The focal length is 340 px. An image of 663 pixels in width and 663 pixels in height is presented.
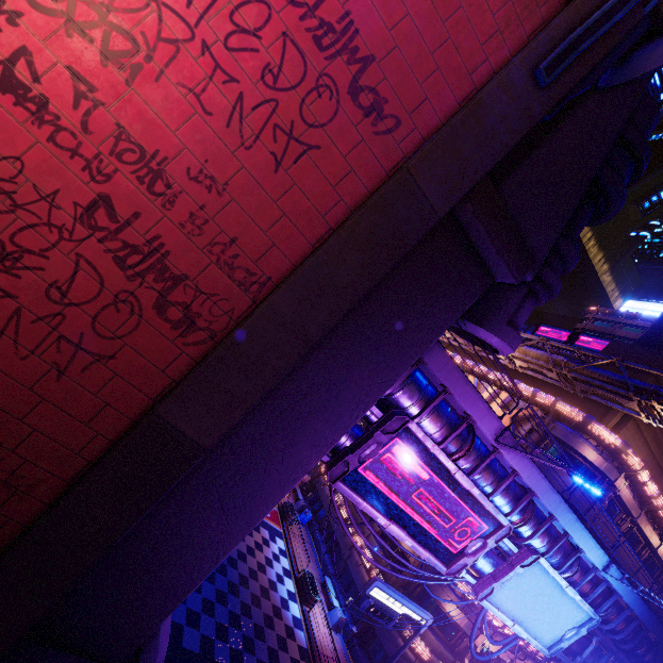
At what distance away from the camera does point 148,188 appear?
5.35 meters

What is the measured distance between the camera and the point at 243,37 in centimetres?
529

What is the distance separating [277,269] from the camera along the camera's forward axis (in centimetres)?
624

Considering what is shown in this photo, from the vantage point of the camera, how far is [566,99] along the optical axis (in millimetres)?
7045

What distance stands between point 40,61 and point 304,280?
471cm

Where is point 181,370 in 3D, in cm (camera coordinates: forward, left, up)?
(612, 269, -70)

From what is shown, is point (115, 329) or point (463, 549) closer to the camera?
point (115, 329)

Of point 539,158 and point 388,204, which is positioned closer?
point 388,204

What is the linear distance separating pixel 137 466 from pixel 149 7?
713cm

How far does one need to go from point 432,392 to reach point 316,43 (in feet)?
30.8

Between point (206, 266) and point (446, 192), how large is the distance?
15.5 feet

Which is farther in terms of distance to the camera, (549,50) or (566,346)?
(566,346)

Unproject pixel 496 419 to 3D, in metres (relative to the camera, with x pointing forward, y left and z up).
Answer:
(11.54, -5.59, -2.98)

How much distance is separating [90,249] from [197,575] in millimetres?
7616

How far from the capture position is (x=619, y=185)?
9742 millimetres

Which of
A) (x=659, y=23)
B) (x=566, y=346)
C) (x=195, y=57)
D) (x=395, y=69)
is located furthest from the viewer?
(x=566, y=346)

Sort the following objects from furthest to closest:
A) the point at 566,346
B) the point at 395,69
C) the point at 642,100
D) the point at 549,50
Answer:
the point at 566,346, the point at 642,100, the point at 549,50, the point at 395,69

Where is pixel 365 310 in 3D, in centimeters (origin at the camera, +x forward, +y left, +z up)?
(792, -80, 50)

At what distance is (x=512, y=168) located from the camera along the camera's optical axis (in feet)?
27.6

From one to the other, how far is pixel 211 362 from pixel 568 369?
964 inches

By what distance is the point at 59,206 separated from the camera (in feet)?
16.6

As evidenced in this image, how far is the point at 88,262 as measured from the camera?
210 inches

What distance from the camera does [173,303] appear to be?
230 inches
